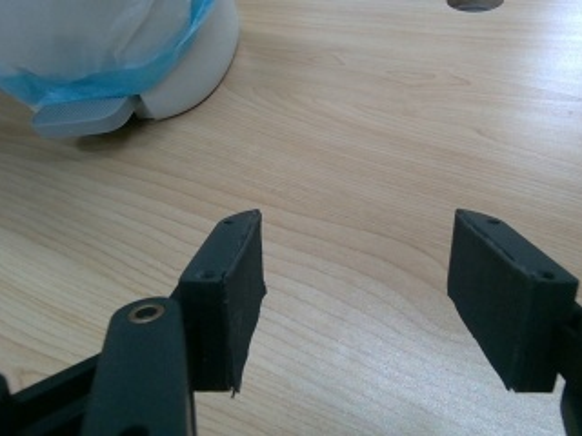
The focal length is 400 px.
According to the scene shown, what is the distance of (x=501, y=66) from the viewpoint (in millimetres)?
276

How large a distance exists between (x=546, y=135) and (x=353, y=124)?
119mm

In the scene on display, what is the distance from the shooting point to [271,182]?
0.803 ft

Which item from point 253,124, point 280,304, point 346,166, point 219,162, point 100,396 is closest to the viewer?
point 100,396

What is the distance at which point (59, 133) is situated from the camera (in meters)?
0.278

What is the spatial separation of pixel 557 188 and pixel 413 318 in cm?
11.2

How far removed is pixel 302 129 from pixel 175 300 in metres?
0.214

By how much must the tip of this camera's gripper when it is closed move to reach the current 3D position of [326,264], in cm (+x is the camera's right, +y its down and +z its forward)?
(0.0, 1.7, 8.9)

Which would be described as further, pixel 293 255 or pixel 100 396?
pixel 293 255

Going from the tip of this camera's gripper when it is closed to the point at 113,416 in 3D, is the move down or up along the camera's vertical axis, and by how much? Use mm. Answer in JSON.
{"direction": "down", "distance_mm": 17}

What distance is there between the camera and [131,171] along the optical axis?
0.276 meters

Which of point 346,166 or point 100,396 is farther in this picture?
point 346,166

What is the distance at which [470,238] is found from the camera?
0.091 metres

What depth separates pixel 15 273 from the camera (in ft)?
0.776

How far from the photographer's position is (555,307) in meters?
0.067

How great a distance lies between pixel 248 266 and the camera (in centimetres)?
8.9

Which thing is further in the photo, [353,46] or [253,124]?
[353,46]

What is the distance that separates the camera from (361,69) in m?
0.304

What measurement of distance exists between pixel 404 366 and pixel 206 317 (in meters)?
0.117

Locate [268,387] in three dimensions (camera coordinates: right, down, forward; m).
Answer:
(-0.009, 0.072, 0.168)

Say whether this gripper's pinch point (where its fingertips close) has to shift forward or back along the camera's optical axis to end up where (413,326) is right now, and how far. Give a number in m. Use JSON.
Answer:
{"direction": "forward", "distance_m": 0.060}

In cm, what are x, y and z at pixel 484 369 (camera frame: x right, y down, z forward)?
(7.9, 6.2, 15.4)

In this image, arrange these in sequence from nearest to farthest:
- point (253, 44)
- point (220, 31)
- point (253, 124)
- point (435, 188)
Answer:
point (435, 188), point (253, 124), point (220, 31), point (253, 44)

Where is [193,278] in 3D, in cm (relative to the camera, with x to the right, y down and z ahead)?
(-1.7, 1.1, 7.2)

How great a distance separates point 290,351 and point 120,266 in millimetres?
110

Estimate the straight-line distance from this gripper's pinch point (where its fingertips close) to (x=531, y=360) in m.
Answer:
0.053
